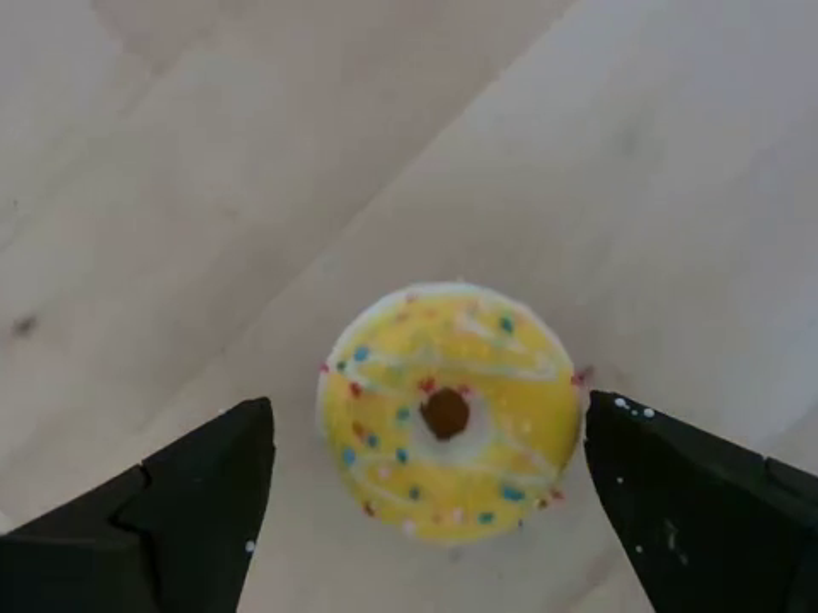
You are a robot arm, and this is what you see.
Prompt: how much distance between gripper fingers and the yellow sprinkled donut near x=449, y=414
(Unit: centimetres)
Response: 0.6 cm

